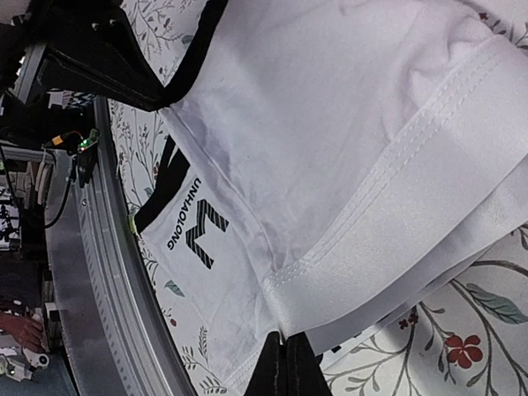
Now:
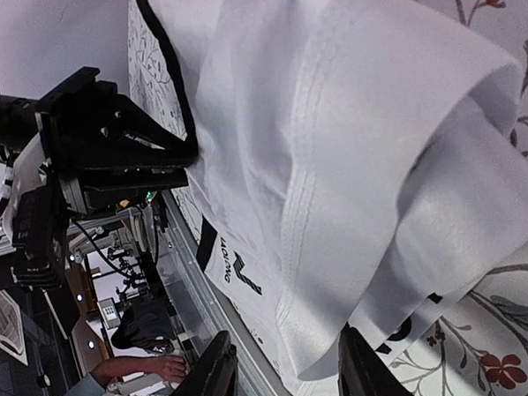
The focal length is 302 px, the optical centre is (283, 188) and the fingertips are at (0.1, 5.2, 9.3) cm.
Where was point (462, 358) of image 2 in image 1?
[428, 340]
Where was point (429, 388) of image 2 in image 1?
[386, 373]
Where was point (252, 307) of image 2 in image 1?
[190, 281]
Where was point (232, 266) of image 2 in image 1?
[184, 233]
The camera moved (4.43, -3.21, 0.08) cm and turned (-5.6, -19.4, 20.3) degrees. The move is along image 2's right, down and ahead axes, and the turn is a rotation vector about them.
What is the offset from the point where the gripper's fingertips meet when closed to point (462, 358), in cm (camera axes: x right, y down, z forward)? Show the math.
In image 1: (428, 340)
Lens distortion: significant, but it mostly cancels in the depth
Without the rotation = (428, 340) rotated by (5.6, 19.4, -20.3) degrees = (630, 250)
Shift in x = 630 - 462 = 168 px
Pixels from centre = 630 - 283 = 347 px
Depth = (focal length * move right - pixels from centre * move ahead) / shift = (302 * 4.43 - 347 * 0.08) / 168 = (1337.86 - 27.76) / 168 = 1310.1 / 168 = 7.8 cm
Right of the camera: about 6.0 cm
Down from the camera: about 5.7 cm
Offset = (right, down, depth) - fingertips = (6.0, 5.7, 7.8) - (0.1, 5.2, 9.3) = (5.9, 0.5, -1.5) cm
Between the fingers? no
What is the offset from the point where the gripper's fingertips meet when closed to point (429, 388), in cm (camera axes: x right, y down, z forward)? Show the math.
In image 1: (386, 373)
Lens distortion: significant, but it mostly cancels in the depth
Without the rotation = (386, 373) rotated by (5.6, 19.4, -20.3) degrees = (579, 299)
Shift in x = 579 - 429 = 150 px
Pixels from centre = 579 - 283 = 296 px
Depth = (focal length * move right - pixels from centre * move ahead) / shift = (302 * 4.43 - 296 * 0.08) / 150 = (1337.86 - 23.68) / 150 = 1314.18 / 150 = 8.8 cm
Right of the camera: about 5.6 cm
Down from the camera: about 7.6 cm
Offset = (right, down, depth) - fingertips = (5.6, 7.6, 8.8) - (0.1, 5.2, 9.3) = (5.5, 2.4, -0.5) cm
Between the fingers? no
